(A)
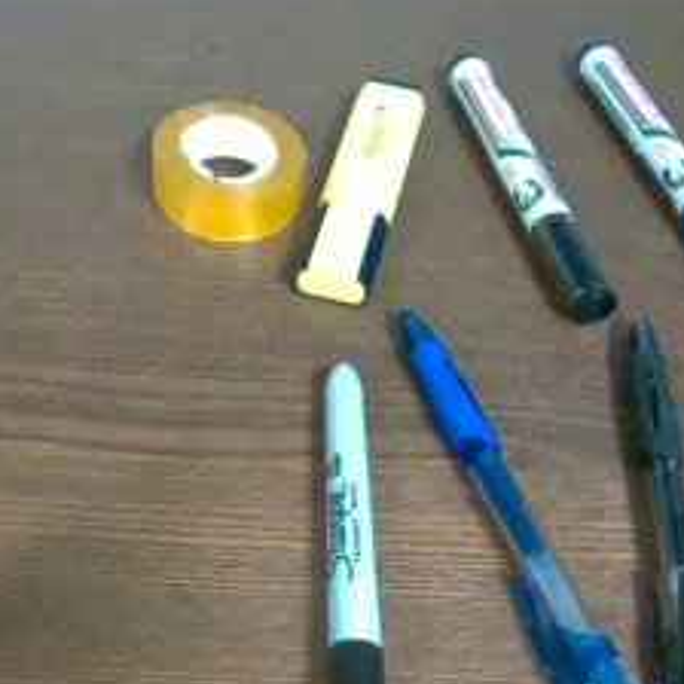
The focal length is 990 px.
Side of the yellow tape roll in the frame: left.
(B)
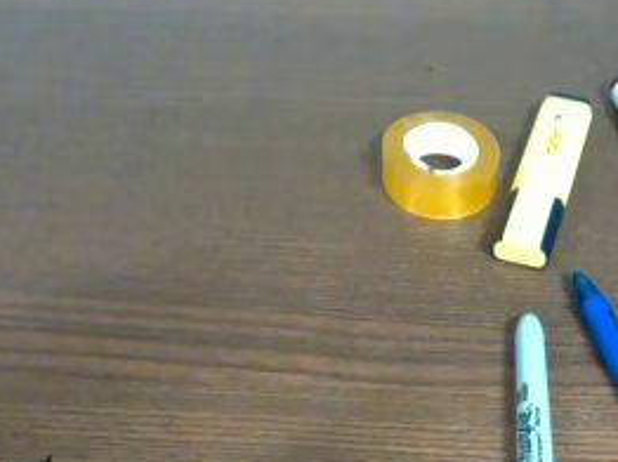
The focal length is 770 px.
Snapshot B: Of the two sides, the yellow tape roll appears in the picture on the right.
